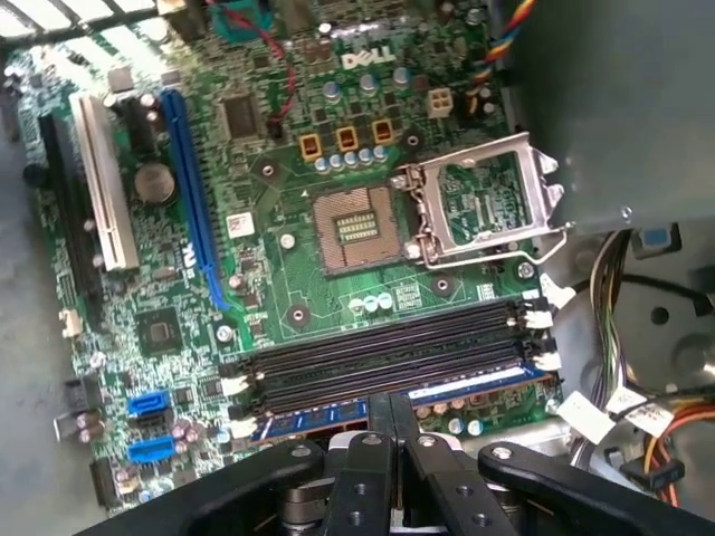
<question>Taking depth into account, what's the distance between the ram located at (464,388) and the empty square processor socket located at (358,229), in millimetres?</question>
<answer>Roughly 92 millimetres in a straight line.</answer>
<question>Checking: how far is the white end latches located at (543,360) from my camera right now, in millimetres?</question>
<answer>Approximately 210 millimetres.</answer>
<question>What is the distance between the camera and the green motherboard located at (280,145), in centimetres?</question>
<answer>The green motherboard located at (280,145) sits about 22.5 centimetres away.</answer>
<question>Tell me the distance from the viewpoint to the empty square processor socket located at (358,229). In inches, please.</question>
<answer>8.9 inches or so.</answer>
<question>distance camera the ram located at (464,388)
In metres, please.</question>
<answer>Close to 0.198 metres.</answer>
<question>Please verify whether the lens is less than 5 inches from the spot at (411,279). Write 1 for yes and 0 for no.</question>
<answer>0</answer>
